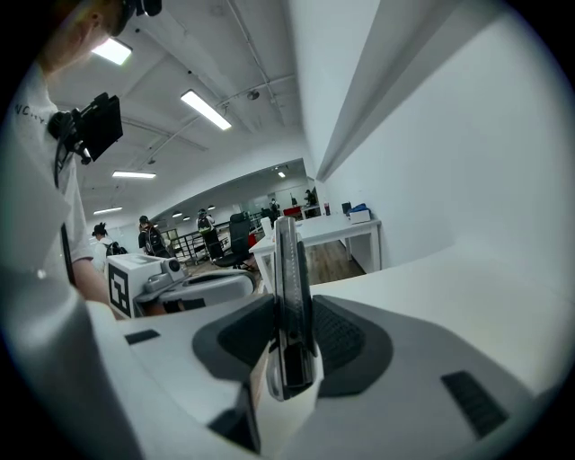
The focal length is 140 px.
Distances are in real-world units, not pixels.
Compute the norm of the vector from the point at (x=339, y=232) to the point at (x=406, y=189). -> 50.7 centimetres
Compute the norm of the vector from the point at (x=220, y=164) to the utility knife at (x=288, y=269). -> 429.0 centimetres
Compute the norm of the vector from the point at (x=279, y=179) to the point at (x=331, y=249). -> 304.1 centimetres
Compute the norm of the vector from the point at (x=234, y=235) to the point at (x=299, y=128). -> 315.1 centimetres
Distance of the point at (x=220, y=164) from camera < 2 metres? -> no
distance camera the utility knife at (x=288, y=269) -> 11.6 centimetres
